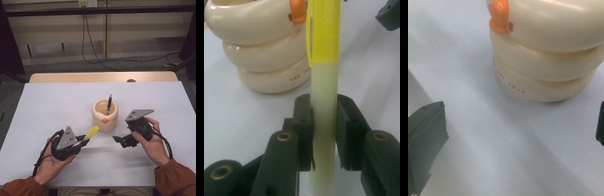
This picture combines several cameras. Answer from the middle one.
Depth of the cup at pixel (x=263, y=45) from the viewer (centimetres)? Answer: 16.0 centimetres.
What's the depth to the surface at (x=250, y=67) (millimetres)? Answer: 176 millimetres.
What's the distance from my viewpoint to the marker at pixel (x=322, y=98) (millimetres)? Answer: 83 millimetres.
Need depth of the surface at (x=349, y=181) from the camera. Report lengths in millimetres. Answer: 133 millimetres.
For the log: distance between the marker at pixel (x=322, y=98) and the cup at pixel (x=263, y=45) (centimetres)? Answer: 10.0 centimetres.
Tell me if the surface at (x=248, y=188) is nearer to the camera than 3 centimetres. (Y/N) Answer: N.
